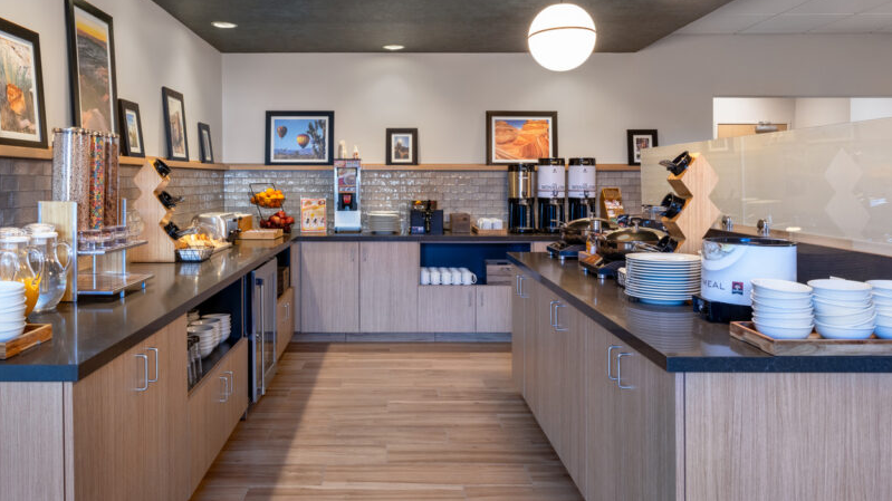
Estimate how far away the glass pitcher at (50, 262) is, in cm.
224.8
